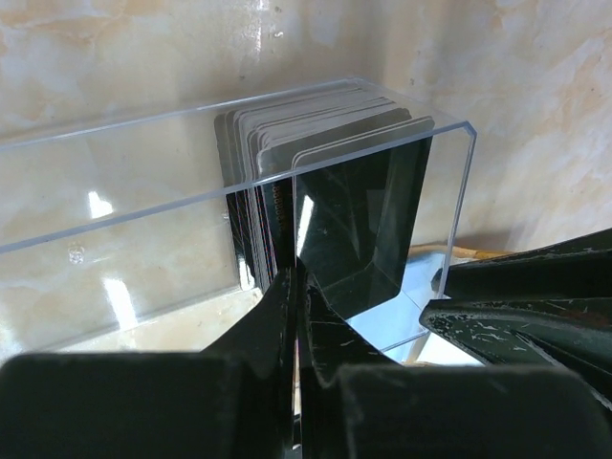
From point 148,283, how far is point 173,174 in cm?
5.2

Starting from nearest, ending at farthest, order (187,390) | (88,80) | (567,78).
(187,390) → (88,80) → (567,78)

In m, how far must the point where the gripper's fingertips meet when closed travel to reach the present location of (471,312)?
0.064

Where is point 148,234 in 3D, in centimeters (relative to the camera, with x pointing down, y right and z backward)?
(0.2, -6.4, -16.6)

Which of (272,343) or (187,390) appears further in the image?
(272,343)

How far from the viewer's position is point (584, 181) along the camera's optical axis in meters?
0.289

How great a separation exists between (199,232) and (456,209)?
0.494ft

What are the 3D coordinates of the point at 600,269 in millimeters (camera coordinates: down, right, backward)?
(13, 98, -138)

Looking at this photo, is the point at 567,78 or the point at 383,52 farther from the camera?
the point at 567,78

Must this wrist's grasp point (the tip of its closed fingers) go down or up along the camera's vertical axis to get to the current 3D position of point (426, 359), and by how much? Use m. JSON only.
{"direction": "down", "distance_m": 0.081}

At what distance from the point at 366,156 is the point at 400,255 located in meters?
0.050

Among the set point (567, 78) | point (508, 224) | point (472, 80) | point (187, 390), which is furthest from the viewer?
point (508, 224)

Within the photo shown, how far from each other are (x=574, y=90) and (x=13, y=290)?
0.292 meters

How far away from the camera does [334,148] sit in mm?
126

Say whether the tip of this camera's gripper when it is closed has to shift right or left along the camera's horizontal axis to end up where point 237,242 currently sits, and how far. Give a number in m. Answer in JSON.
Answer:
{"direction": "left", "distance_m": 0.027}

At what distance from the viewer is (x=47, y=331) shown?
6.65 inches

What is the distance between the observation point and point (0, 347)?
0.163m

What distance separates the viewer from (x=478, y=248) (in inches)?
10.85

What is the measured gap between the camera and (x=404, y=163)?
14.0 cm

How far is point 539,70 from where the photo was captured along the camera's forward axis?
213 mm

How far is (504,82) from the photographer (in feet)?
0.681

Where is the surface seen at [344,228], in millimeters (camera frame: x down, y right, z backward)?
(-1, 13, -145)

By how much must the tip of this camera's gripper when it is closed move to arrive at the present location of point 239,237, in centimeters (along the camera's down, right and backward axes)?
(-1.6, -2.6, -3.6)

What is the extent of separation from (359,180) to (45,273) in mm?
124

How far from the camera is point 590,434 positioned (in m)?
0.030

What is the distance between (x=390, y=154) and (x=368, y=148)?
0.013 meters

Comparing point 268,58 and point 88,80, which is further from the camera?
point 268,58
